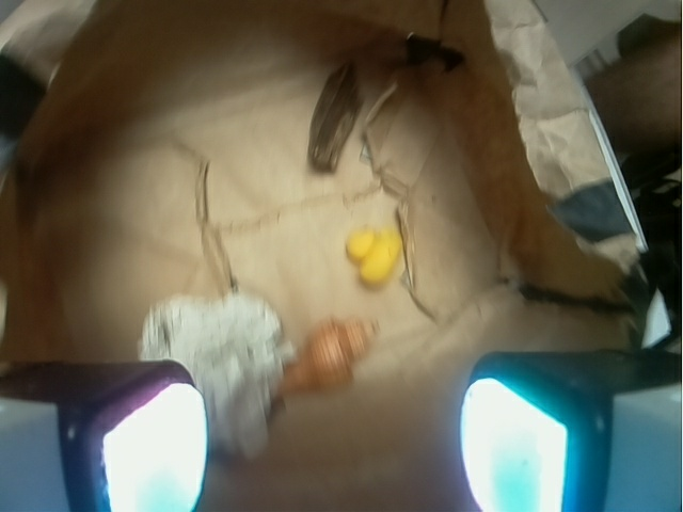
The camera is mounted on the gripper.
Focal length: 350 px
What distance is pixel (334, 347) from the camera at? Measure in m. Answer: Around 0.188 m.
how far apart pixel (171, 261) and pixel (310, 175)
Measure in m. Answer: Around 0.096 m.
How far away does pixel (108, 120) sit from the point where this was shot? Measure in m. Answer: Around 0.195 m.
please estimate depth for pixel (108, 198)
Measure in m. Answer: Around 0.199 m.
